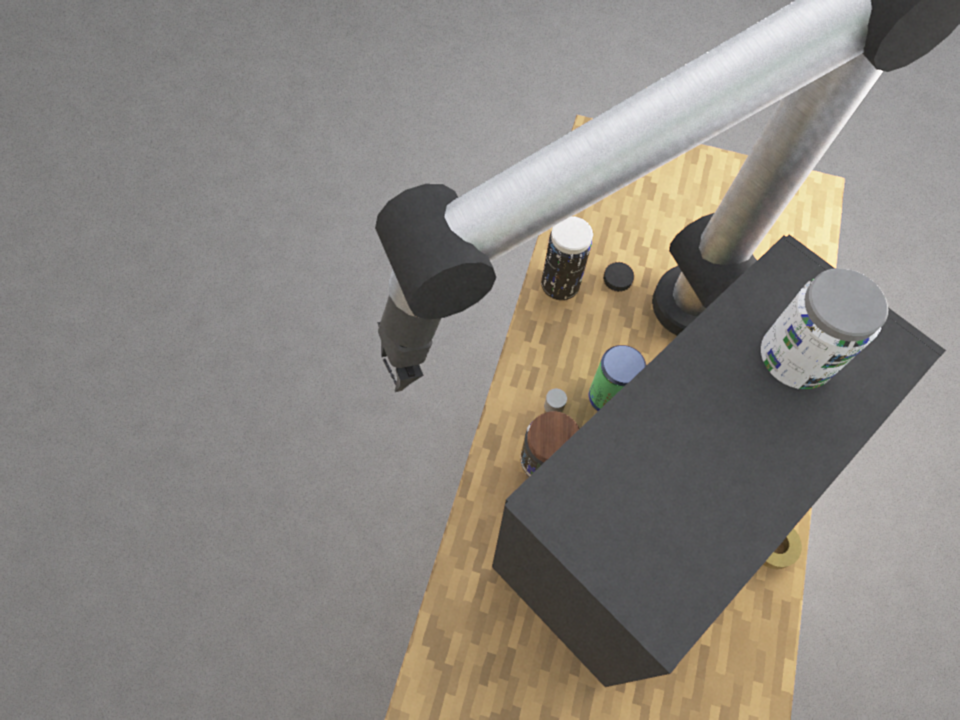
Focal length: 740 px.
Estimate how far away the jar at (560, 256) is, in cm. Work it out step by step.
Real size ≈ 6.1 cm
Edges: (546, 254), (586, 262)
Size in pixels = √((586 - 546)² + (262 - 254)²) = 41 px
Depth = focal length × real size / size in pixels = 740 × 6.1 / 41 = 110.1 cm
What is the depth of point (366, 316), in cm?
198.6
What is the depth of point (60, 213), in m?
2.107
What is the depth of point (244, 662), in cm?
160.7
